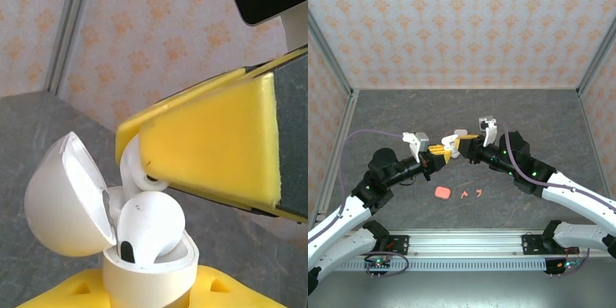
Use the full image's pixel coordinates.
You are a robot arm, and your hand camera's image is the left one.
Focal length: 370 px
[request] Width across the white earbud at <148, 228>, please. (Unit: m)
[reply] Around 0.015 m across.
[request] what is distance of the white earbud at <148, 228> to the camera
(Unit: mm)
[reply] Somewhere near 76 mm.
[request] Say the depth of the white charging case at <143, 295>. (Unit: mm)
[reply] I'd estimate 72 mm.
